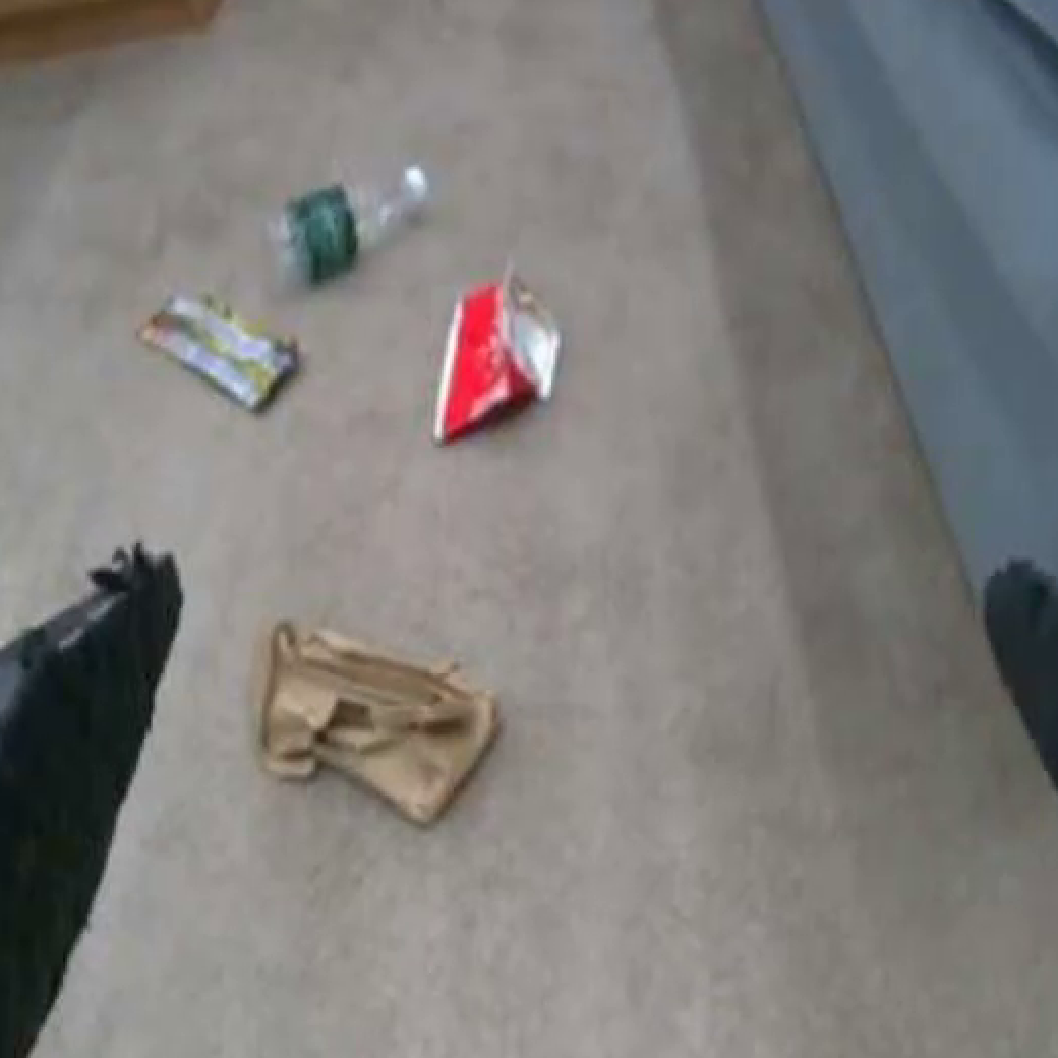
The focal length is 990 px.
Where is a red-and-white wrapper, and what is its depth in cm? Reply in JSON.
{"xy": [495, 357], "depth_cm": 86.1}
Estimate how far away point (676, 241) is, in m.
0.980
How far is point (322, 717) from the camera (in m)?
0.636
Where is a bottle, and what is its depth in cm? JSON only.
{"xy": [340, 224], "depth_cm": 100.0}
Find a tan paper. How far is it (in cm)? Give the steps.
Pixel: (373, 725)
Edge pixels: (260, 696), (482, 757)
Apparent span = √((482 - 260)² + (757 - 696)²) = 230 px
True span ≈ 15.1 cm
Depth = focal length · true span / apparent span = 990 · 15.1 / 230 = 65.0 cm
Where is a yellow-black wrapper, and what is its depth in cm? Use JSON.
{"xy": [218, 346], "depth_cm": 96.4}
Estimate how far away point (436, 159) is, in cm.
114.9
